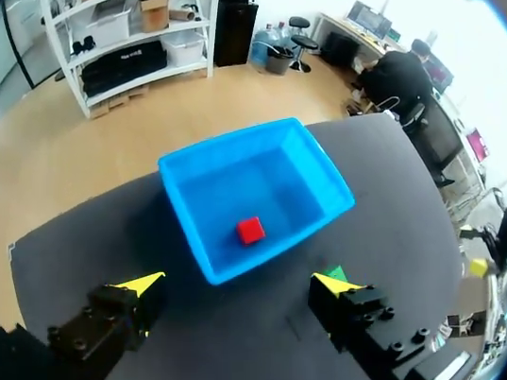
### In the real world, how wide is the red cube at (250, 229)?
3.4 centimetres

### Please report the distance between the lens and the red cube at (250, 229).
25.5 centimetres

